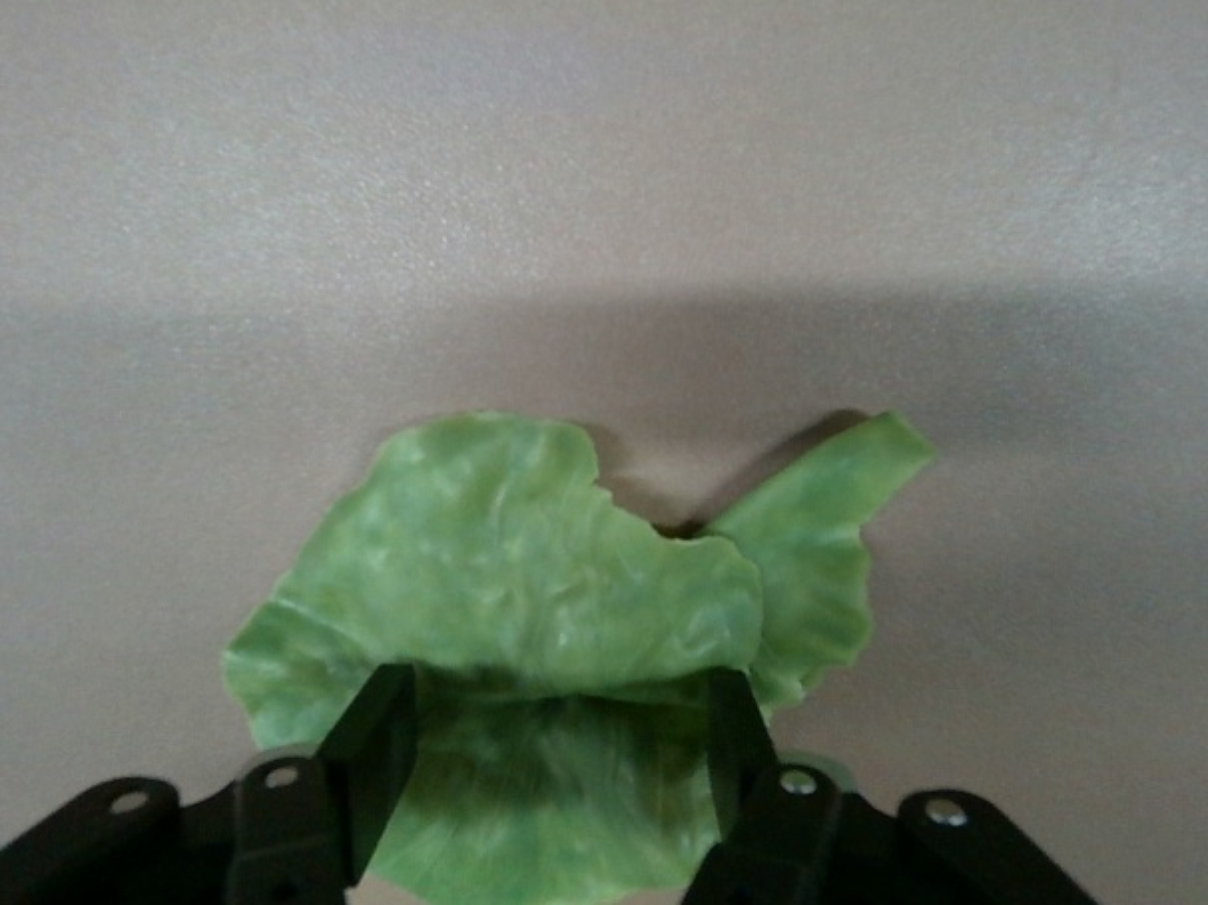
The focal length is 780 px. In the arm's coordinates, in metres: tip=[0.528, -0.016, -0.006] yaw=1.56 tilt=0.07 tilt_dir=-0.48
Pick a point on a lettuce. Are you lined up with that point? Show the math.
Lettuce: at (541, 646)
Spot straight below the gripper: (559, 727)
Error right in the image ≈ -0.001 m
Error up in the image ≈ 0.025 m
Image right, in the arm's axes = (cos(yaw), sin(yaw)) = (cos(1.56), sin(1.56)) = (0.011, 1.000)
Image up, in the arm's axes = (-sin(yaw), cos(yaw)) = (-1.000, 0.011)
Move = error right × image right + error up × image up = -0.001 × (0.011, 1.000) + 0.025 × (-1.000, 0.011) = (-0.025, -0.001) m
New position = tip + move = (0.528, -0.016) + (-0.025, -0.001) = (0.503, -0.017) m
Length of the move = √((-0.025)² + (-0.001)²) = 0.025 m
Lined up (within 0.02 m)? 0.025 ≥ 0.02, so no
